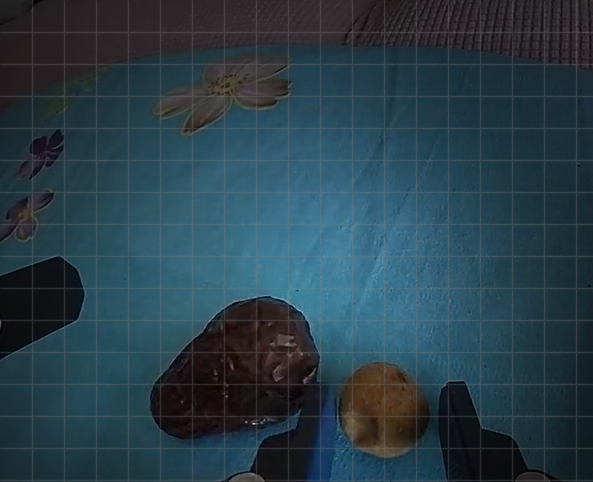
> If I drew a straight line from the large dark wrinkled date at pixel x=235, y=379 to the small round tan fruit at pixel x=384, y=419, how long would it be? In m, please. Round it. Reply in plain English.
About 0.04 meters, straight-line.
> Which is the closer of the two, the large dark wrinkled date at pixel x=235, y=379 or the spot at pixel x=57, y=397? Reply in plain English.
The large dark wrinkled date at pixel x=235, y=379 is closer.
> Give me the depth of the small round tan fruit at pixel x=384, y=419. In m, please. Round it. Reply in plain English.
Roughly 0.11 meters.
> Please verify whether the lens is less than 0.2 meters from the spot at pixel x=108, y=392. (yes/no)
yes
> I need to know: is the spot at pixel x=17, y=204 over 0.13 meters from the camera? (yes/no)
yes
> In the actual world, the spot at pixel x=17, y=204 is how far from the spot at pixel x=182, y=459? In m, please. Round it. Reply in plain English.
0.21 meters or so.
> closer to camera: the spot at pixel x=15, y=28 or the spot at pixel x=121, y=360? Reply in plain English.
I'd say the spot at pixel x=121, y=360.
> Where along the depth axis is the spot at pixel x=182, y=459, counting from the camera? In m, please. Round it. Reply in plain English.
The spot at pixel x=182, y=459 sits about 0.13 meters away.
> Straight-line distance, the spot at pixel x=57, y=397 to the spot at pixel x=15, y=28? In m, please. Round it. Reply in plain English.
Best guess: 1.06 meters.
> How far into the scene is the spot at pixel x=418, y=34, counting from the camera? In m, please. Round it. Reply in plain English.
Depth: 0.31 meters.
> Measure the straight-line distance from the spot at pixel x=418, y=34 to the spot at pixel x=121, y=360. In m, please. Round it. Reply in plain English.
It comes to 0.28 meters.
